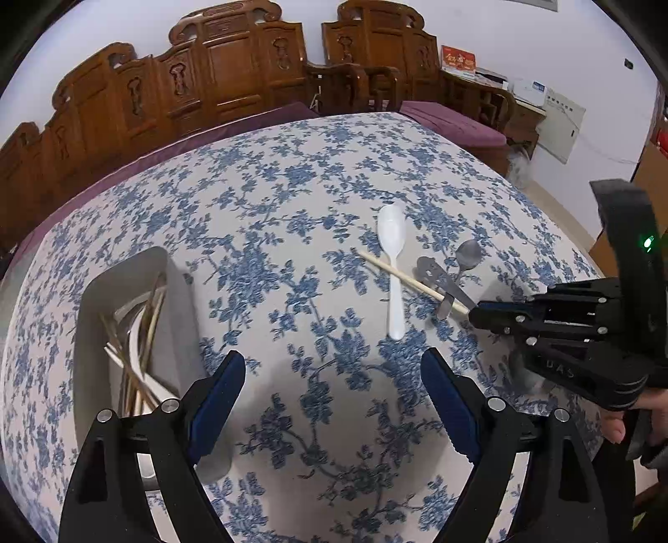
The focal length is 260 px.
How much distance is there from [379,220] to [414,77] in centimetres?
138.4

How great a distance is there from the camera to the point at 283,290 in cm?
23.8

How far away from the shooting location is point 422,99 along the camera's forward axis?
44.41 inches

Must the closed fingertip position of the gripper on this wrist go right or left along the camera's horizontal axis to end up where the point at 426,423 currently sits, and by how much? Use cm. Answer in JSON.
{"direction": "right", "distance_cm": 6.9}

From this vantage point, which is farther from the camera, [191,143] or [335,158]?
[191,143]

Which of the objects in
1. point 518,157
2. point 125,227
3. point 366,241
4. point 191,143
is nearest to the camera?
point 366,241

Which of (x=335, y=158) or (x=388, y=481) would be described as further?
(x=335, y=158)

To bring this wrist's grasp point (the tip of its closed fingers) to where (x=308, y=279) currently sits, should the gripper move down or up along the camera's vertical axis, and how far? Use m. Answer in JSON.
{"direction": "up", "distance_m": 0.039}

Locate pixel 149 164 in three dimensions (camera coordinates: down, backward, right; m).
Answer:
(-0.469, -0.733, -0.721)

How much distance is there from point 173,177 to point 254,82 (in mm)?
844

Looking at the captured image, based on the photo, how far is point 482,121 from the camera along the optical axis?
96.5 centimetres

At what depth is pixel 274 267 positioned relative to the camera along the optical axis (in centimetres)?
25.5

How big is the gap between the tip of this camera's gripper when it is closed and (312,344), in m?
0.078

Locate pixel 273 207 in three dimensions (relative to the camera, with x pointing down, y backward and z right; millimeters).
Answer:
(-99, -316, -78)

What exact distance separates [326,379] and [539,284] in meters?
0.269

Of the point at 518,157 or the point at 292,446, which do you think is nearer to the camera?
the point at 292,446

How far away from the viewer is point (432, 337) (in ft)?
0.676

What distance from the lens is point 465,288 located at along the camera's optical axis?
9.30 inches

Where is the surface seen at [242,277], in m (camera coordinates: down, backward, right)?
(-0.006, -0.247, -0.091)

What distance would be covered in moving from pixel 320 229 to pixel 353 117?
1.478 ft

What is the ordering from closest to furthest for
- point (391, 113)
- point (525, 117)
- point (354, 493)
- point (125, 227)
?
point (354, 493)
point (125, 227)
point (391, 113)
point (525, 117)

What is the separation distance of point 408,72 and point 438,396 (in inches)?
61.87

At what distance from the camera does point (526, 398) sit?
0.164m

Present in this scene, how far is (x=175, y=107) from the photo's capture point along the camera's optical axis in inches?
30.69

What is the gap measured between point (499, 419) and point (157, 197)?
516 mm

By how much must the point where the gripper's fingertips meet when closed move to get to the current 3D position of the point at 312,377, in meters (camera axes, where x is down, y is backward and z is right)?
(0.037, -0.058, -0.016)

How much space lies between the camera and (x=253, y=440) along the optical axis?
157mm
